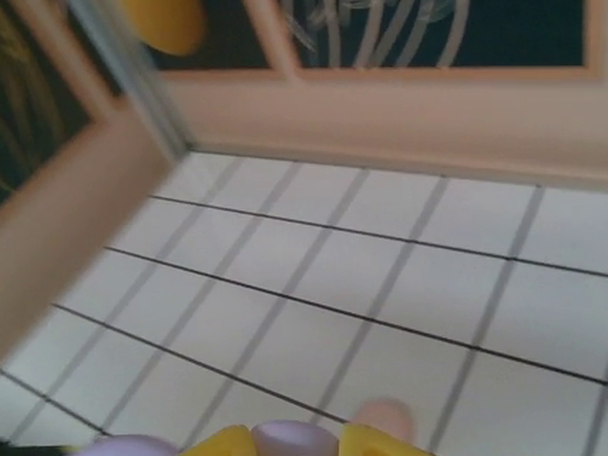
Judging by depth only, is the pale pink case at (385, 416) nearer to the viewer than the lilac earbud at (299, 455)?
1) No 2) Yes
1
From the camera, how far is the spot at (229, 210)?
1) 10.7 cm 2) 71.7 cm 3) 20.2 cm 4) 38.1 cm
2
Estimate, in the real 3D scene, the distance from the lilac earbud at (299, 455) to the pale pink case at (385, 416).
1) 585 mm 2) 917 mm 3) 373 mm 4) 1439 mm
3
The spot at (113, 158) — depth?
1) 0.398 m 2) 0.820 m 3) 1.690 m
2
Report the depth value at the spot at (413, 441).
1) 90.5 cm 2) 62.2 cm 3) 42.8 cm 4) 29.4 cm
3
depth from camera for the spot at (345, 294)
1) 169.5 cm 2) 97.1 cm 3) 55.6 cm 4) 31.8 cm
3
